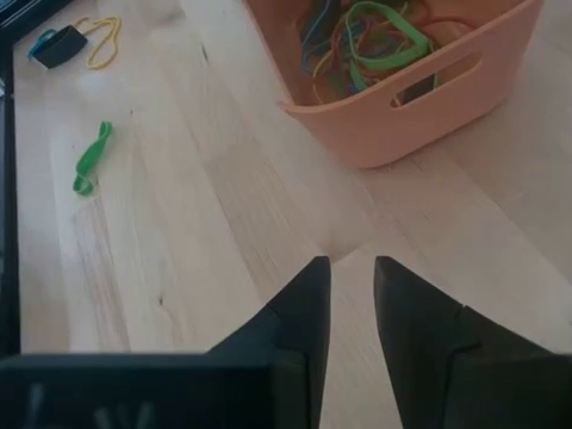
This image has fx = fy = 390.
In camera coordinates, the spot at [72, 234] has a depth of 13.2 in.
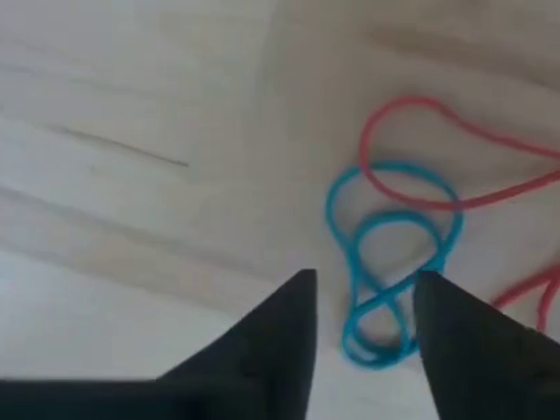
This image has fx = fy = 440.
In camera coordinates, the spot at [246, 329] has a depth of 2.8 in.
